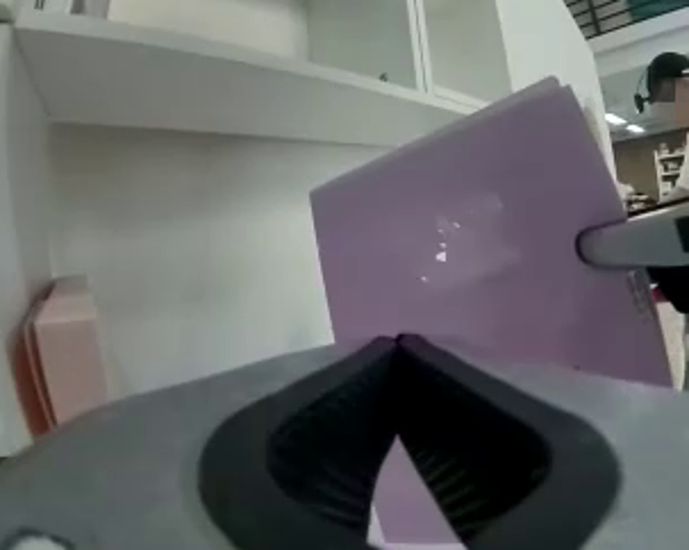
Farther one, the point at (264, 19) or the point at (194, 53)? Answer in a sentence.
The point at (264, 19) is the farther one.
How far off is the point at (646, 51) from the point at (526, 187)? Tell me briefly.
Just about 4216 millimeters.
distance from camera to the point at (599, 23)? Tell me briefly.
Approximately 2636 millimeters.
